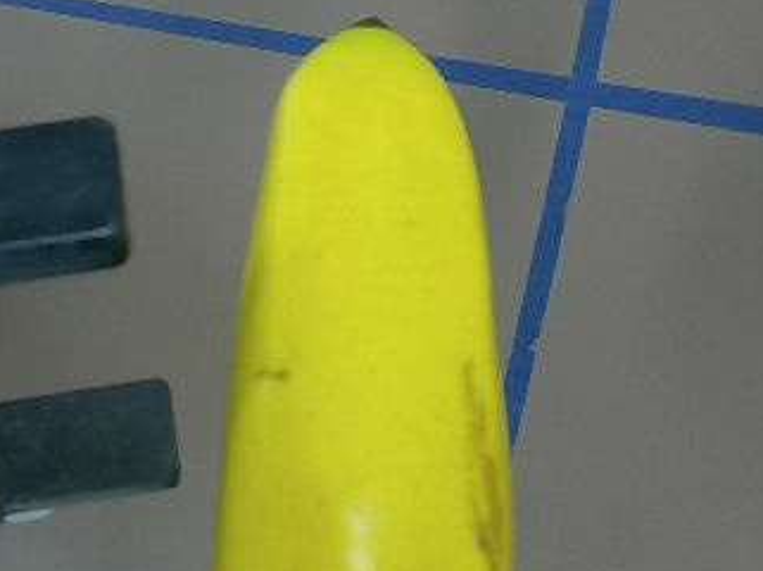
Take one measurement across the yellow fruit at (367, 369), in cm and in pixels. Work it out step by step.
Physical size ≈ 3.6 cm
Opposite edges: (234, 369), (497, 369)
Size in the image = 497 − 234 = 263 px
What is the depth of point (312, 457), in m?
0.14
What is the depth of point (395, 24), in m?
0.49
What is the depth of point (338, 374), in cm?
14.1
